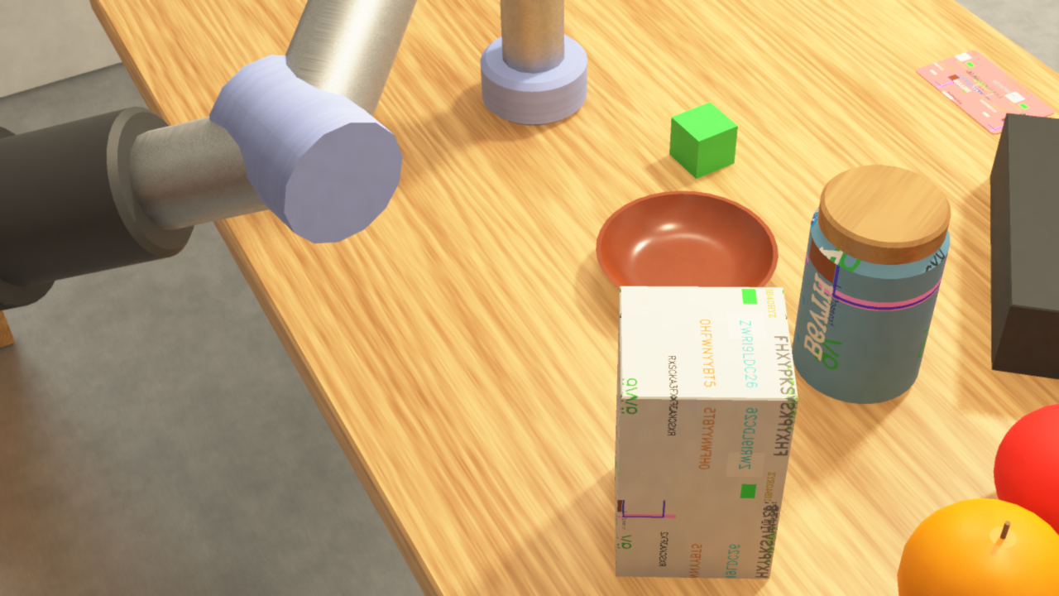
Question: Compute the depth of the box at pixel (702, 430) in camera coordinates. A rough figure will do. Don't use digits.
Answer: Six hundred thirteen millimetres

Question: Tell me the distance between point (946, 359) and the box at pixel (702, 430). A rough figure will do. Don't use digits.
Answer: Two hundred forty-one millimetres

Question: Which is farther away in this picture, the bowl at pixel (686, 243) or point (670, 3)?
Answer: Point (670, 3)

Question: what is distance between point (671, 234) and the bowl at pixel (686, 243)
A rough figure will do. Don't use digits.
Answer: Twelve millimetres

Question: Give me the range from the camera to the block at pixel (703, 140). A rough figure will do. Don't use digits.
Answer: Eight hundred ninety-four millimetres

Question: I want to know how far the card at pixel (982, 89) is from the camera. A rough figure will do. Don't use digits.
Answer: Nine hundred seventy-six millimetres

Question: distance camera point (474, 291)
A rough figure will do. Don't use digits.
Answer: Eight hundred forty-two millimetres

